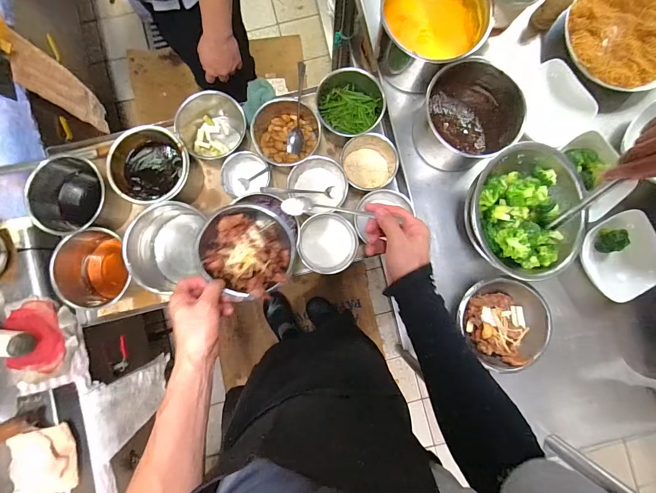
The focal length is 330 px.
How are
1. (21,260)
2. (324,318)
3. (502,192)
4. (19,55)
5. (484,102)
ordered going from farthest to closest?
(324,318)
(19,55)
(21,260)
(484,102)
(502,192)

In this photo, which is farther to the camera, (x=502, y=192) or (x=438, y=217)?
(x=438, y=217)

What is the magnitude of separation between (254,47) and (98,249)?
1.191 meters

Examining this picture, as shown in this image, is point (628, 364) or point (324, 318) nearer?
point (628, 364)

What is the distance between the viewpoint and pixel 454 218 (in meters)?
0.674

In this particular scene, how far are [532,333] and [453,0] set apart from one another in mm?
640

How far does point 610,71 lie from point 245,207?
74.3 centimetres

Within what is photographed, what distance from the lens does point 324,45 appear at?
60.11 inches

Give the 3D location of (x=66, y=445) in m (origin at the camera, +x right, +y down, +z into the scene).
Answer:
(-0.510, 0.387, 0.651)

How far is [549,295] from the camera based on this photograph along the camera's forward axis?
0.670 meters

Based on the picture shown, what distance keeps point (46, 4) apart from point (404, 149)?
49.08 inches

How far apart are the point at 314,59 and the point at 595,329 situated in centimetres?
147.7

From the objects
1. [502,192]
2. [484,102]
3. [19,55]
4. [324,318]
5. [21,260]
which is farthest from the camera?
[324,318]

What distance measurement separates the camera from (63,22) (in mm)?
1112

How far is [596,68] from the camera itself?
645 mm

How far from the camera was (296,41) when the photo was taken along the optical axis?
1.517 metres

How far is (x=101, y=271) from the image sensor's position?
753mm

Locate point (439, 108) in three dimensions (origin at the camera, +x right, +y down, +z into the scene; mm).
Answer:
(210, -260, 630)

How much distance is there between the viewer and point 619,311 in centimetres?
64.7

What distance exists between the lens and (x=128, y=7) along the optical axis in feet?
4.902

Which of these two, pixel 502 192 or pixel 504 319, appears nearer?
pixel 502 192

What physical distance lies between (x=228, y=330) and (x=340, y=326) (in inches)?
19.10

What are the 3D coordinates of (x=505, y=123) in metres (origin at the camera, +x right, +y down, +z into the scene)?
(0.326, -0.226, 0.613)
